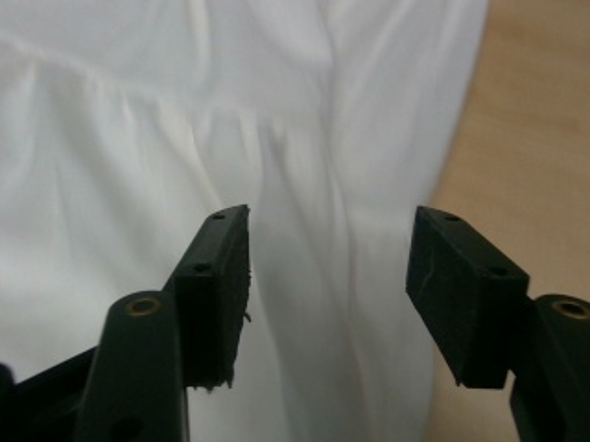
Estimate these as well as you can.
Please tell me the depth of the cloth at (334, 304) as seen from the camera.
Roughly 0.162m from the viewpoint.
Give the depth of the spot at pixel (168, 105) relative to the camera.
0.213m.
Is the spot at pixel (157, 137) more remote from the camera than the spot at pixel (506, 304)?
yes
